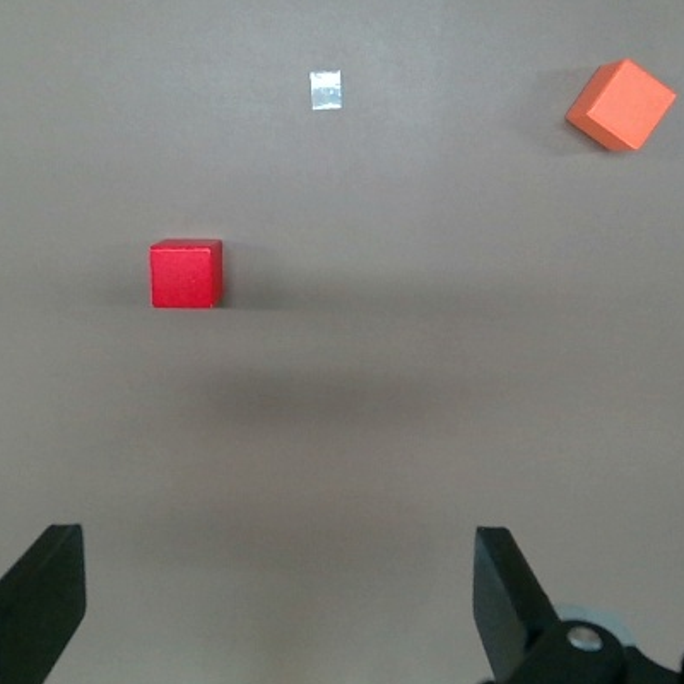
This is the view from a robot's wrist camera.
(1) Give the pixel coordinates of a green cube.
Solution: The camera can't see the green cube from here.
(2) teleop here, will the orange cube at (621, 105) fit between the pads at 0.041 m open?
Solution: no
